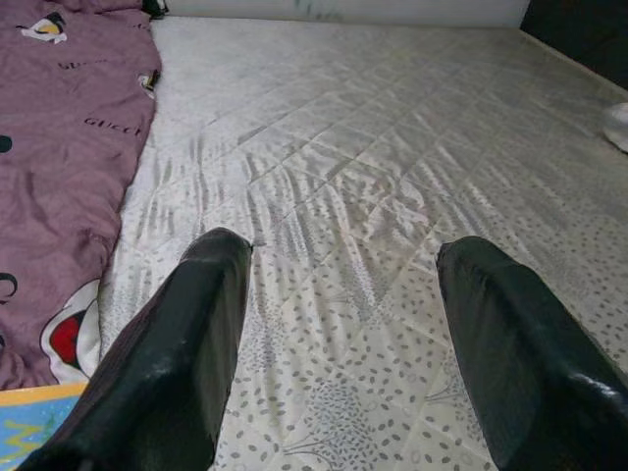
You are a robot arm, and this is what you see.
1. Please compare point [299, 301] and point [160, 146] and say which is nearer to the camera.
point [299, 301]
2. Give the depth of point [278, 128] relative to the camera. (in millimetres) Digits only.
789
3. Roughly how much farther back than point [352, 406] is point [579, 104] in millimetres? Digits only.
630
4. between point [273, 266] and point [337, 212] which is further from camera
point [337, 212]
5. Can you estimate how far point [299, 301] is from point [352, 406] in millimetres? Digits only.
139
6. Say how far point [273, 266] is from point [278, 128]. (in millimetres) Digits only.
358
